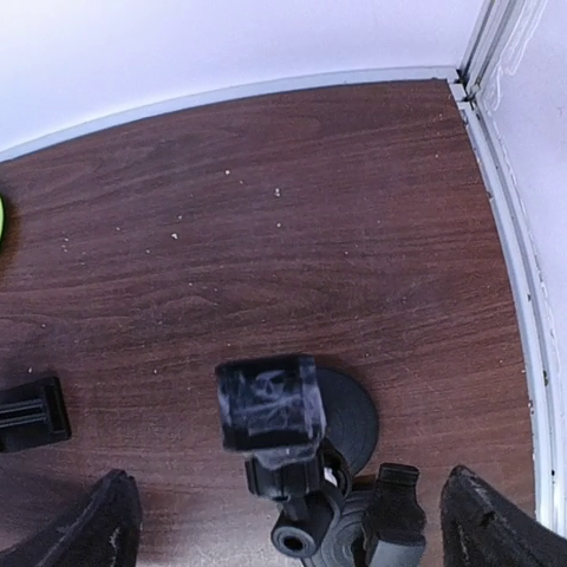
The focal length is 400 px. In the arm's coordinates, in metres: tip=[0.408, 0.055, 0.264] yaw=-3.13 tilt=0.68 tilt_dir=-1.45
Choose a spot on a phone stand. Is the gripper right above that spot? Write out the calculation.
Phone stand: pixel (271, 404)
Going straight down, the gripper lands at: (295, 474)
Error right in the picture ≈ -0.005 m
Error up in the picture ≈ 0.024 m
Picture right, in the arm's axes = (cos(yaw), sin(yaw)) = (cos(-3.13), sin(-3.13)) = (-1.000, -0.012)
Picture up, in the arm's axes = (-sin(yaw), cos(yaw)) = (0.012, -1.000)
Move = error right × picture right + error up × picture up = -0.005 × (-1.000, -0.012) + 0.024 × (0.012, -1.000) = (0.005, -0.024) m
Goal = tip + move = (0.408, 0.055) + (0.005, -0.024) = (0.413, 0.031) m
Length of the move = √(0.005² + (-0.024)²) = 0.025 m
Lined up (within 0.02 m)? 0.025 ≥ 0.02, so no
